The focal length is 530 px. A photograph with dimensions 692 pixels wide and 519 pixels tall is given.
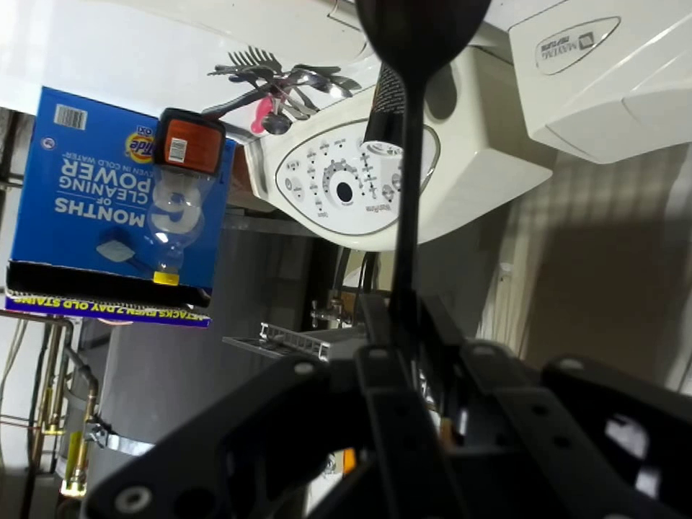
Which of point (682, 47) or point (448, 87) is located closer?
point (682, 47)

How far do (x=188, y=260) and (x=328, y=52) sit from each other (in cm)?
44.7

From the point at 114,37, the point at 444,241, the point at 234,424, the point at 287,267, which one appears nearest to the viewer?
the point at 234,424

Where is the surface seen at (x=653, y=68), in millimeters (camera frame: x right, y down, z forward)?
(183, -114, 330)

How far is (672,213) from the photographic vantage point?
26.17 inches

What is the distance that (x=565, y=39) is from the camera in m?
0.38

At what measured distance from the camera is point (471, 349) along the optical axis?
129 millimetres

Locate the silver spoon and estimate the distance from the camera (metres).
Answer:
(277, 124), 0.712 metres

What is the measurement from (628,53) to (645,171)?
1.340ft

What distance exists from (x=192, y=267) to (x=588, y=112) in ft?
2.00

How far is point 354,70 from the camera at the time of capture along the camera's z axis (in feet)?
1.72

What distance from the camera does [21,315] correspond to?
193.9 cm

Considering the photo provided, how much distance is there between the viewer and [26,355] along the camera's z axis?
1.98m

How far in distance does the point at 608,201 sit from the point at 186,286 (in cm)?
61.7

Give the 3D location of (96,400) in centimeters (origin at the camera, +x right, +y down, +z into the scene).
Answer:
(-66.1, 37.3, 135.3)

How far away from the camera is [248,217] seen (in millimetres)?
1187

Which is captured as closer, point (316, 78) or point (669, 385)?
point (316, 78)

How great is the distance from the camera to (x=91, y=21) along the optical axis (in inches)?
19.43
